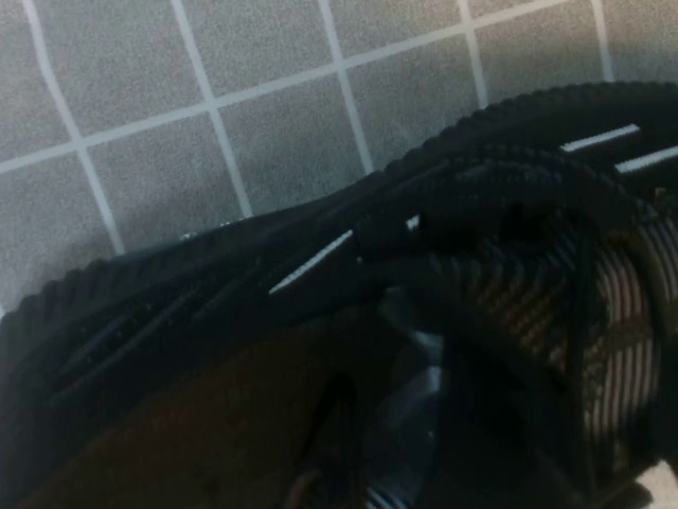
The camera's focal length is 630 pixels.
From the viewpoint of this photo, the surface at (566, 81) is 19.5 centimetres away.
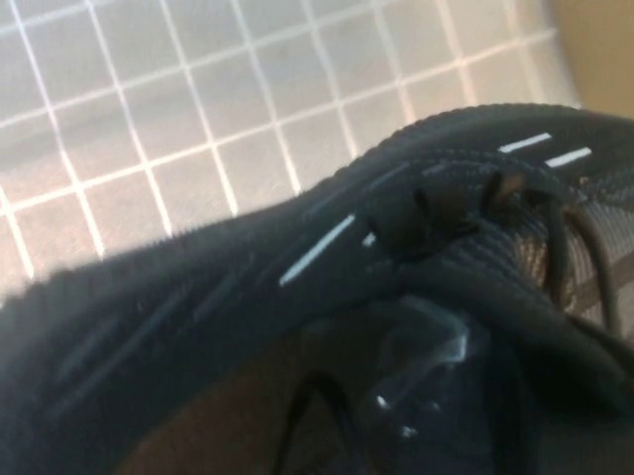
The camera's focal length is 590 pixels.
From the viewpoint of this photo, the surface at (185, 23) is 34.6 centimetres away.
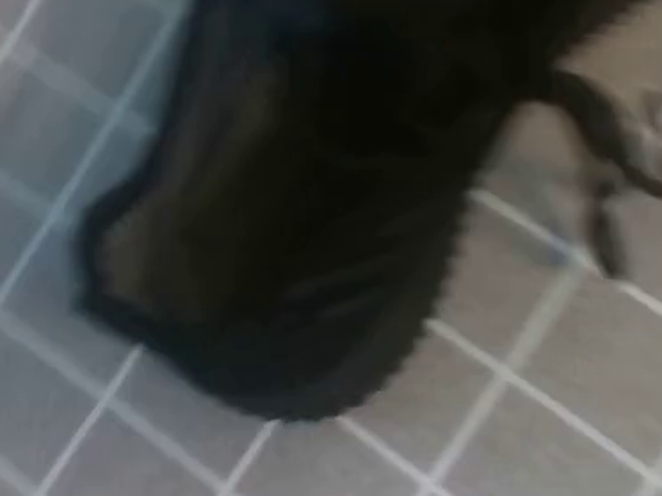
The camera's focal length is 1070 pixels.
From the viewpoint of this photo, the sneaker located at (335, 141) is 30.5 centimetres away.
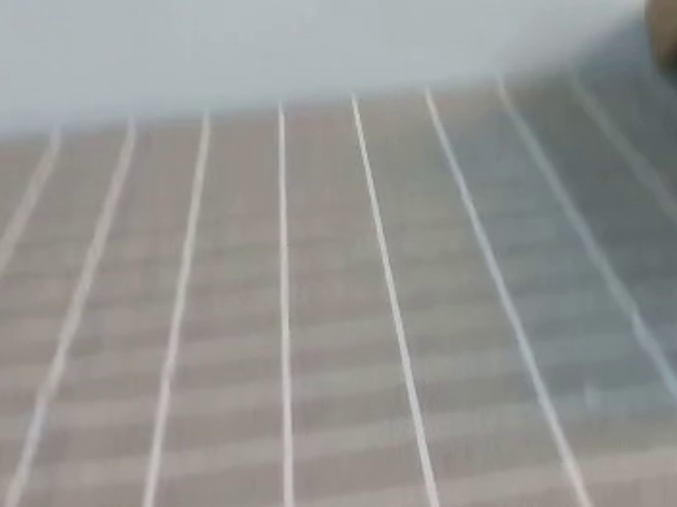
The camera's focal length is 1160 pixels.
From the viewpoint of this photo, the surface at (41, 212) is 66.1 centimetres away.
